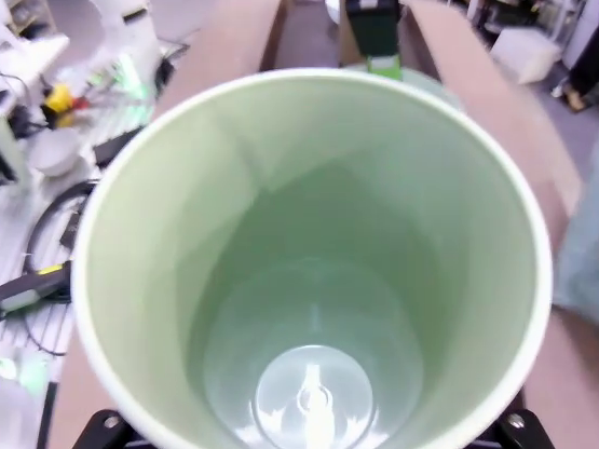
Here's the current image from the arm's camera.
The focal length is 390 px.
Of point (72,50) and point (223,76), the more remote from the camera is point (72,50).
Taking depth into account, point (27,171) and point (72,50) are 99.6 inches apart.
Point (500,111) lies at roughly 22.0 inches from the camera.
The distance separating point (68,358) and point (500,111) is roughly 26.9 inches.
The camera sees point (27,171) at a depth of 25.9 inches.
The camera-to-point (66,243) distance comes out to 22.9 inches.
